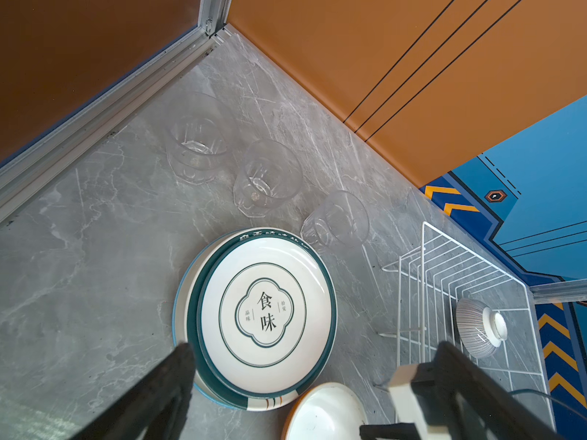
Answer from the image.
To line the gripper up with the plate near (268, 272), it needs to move six centimetres left.
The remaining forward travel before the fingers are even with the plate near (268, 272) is twenty-one centimetres.
